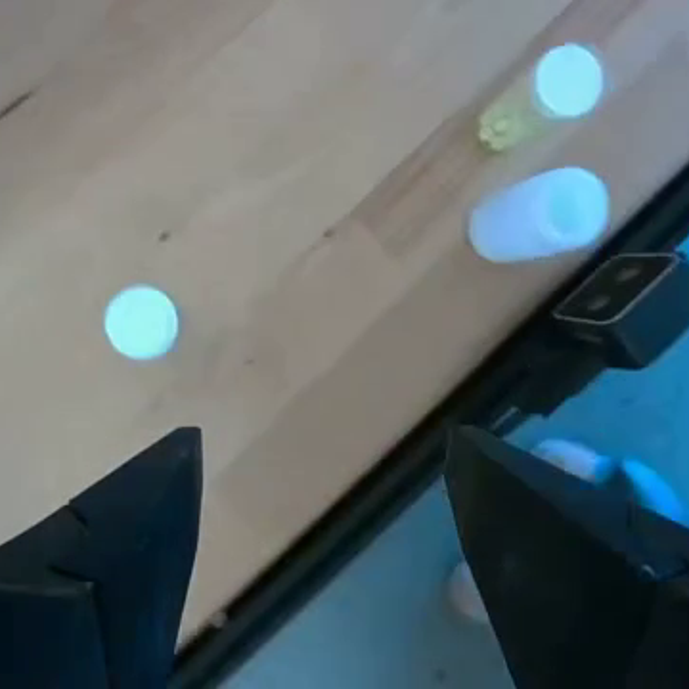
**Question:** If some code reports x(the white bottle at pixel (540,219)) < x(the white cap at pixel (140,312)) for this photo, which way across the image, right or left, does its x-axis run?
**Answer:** Left

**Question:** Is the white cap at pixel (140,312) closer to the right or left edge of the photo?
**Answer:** Left

